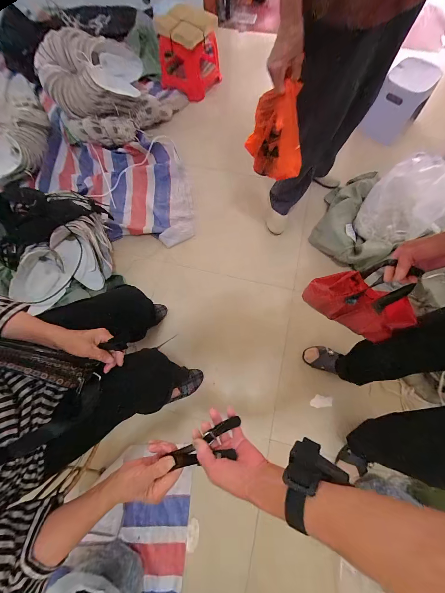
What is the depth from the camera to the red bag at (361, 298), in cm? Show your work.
Opposite edges: (303, 300), (410, 300)
True size across the line of sight ~ 26.2 cm
Size in the image = 410 - 303 = 107 px
Focal length ~ 240 px
Distance = focal length * true size / size in the image = 240 * 26.2 / 107 = 58.8 cm
